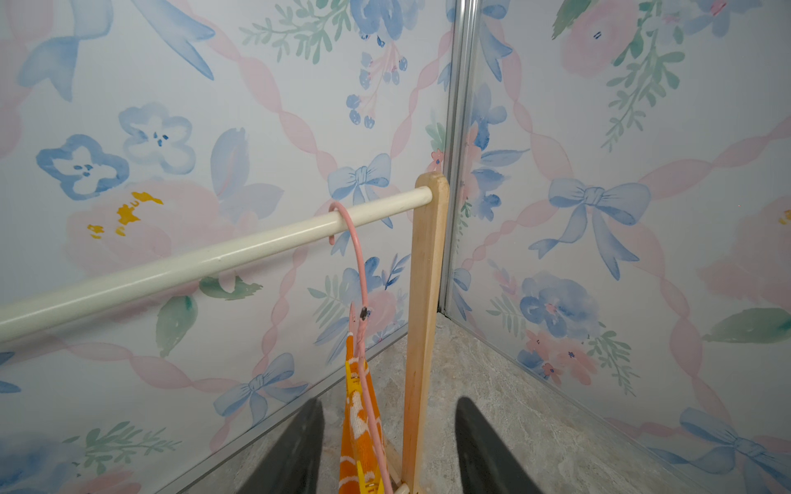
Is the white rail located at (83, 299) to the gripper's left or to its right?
Left for the white rail located at (83, 299).
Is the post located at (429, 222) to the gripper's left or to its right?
Right for the post located at (429, 222).
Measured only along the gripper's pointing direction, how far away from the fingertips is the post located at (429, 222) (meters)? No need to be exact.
Around 0.14 m forward.
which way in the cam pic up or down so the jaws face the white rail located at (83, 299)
Up, in its own frame.
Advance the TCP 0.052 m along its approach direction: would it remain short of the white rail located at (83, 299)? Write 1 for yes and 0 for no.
0
